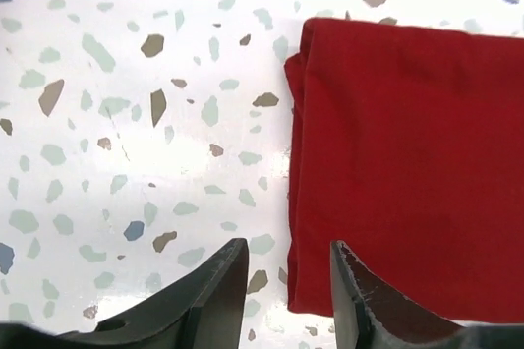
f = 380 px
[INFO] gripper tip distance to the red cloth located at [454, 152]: 6.6 in
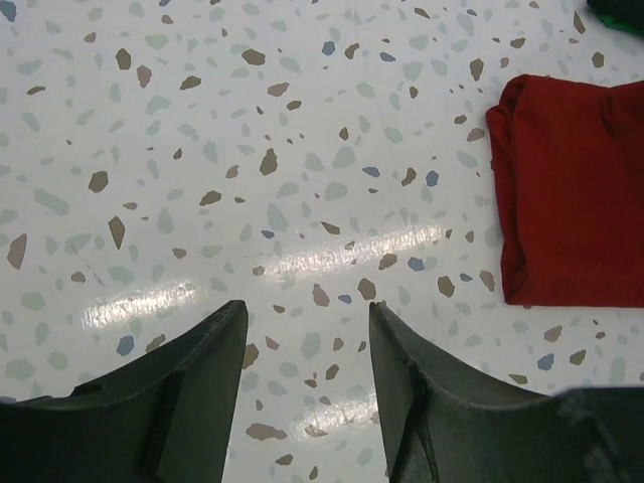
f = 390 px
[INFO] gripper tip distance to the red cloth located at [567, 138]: 12.1 in
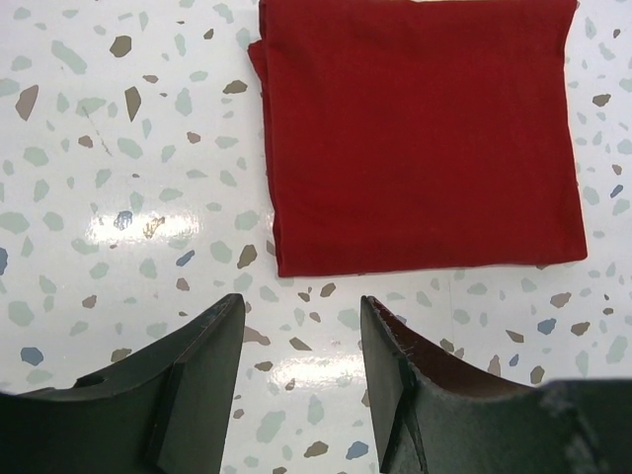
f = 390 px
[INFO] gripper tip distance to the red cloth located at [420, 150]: 7.4 in
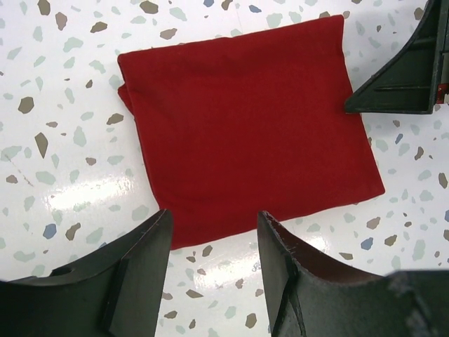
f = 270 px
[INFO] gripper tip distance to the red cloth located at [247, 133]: 6.1 in
